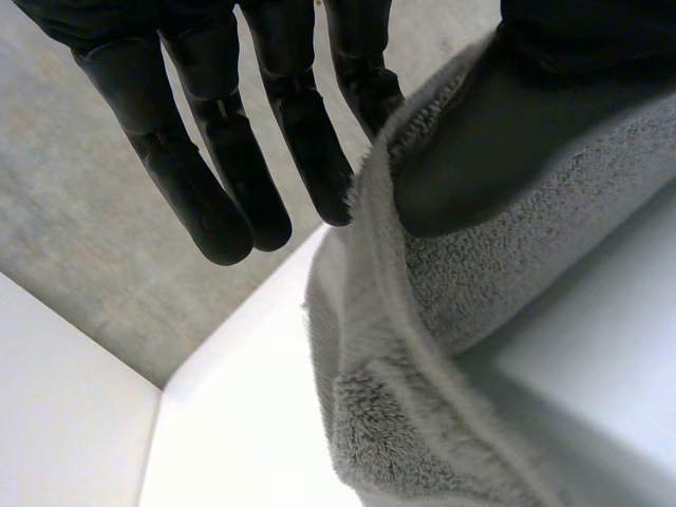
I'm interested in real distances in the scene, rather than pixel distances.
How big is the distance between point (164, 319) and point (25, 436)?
282mm

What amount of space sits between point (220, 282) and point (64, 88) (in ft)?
1.193

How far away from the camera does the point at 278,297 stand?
0.600 meters

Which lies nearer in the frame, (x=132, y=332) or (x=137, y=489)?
(x=137, y=489)

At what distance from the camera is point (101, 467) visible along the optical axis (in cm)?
45.7

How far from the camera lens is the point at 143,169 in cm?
63.9

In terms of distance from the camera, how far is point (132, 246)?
654 mm

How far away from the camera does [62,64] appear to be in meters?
0.585

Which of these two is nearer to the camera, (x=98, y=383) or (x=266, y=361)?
(x=266, y=361)

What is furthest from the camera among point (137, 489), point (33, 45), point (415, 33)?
point (415, 33)

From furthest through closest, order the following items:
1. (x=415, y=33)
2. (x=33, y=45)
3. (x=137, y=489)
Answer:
1. (x=415, y=33)
2. (x=33, y=45)
3. (x=137, y=489)

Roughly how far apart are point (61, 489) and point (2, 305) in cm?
28.1

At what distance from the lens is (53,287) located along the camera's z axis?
0.630m

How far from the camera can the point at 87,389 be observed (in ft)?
1.787

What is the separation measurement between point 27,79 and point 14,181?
14.4 cm

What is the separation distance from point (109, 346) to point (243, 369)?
1.001 feet

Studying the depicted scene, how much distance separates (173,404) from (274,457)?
12.77 inches

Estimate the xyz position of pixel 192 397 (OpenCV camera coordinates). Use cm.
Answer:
(-19.8, 19.1, 55.9)

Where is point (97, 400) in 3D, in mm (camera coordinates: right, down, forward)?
(-318, 190, 542)

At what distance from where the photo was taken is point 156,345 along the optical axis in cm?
69.2

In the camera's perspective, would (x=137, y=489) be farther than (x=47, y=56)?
No

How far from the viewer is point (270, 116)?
68.1 cm

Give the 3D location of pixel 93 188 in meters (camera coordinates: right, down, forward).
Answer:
(-0.372, -0.104, 0.624)
